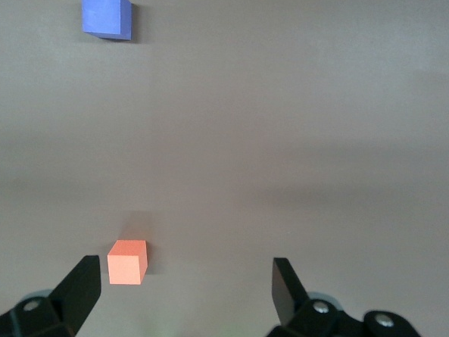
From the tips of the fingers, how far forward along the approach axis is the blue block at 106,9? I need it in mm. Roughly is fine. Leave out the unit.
315
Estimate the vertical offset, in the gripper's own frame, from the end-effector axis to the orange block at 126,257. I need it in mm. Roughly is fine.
down by 175
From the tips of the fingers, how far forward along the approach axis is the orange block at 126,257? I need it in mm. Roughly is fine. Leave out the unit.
372
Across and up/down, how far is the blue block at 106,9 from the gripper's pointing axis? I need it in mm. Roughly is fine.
left by 143 / up by 251
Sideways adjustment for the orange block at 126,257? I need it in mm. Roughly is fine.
left by 140
